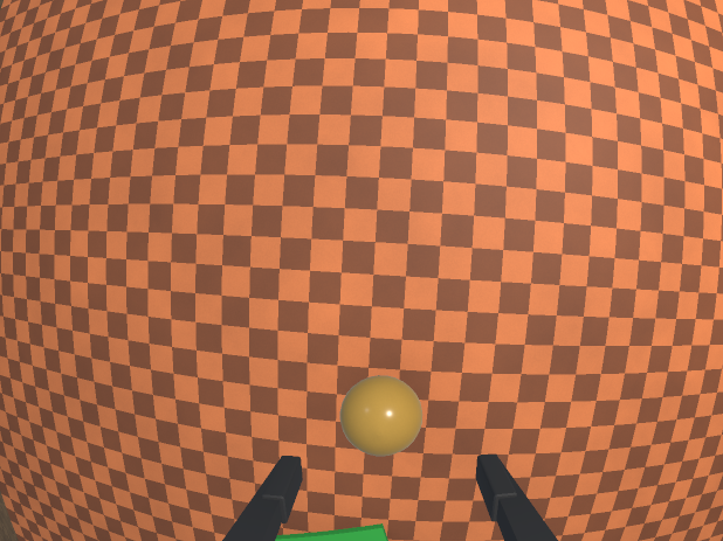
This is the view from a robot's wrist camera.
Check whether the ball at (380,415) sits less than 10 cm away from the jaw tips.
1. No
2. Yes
2. Yes
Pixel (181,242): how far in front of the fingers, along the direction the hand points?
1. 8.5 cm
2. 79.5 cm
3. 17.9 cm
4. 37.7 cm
1. 8.5 cm
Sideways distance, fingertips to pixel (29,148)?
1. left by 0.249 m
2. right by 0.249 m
1. left by 0.249 m
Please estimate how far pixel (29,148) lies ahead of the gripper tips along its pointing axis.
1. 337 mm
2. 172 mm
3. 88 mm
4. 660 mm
3. 88 mm
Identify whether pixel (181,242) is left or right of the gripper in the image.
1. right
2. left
2. left
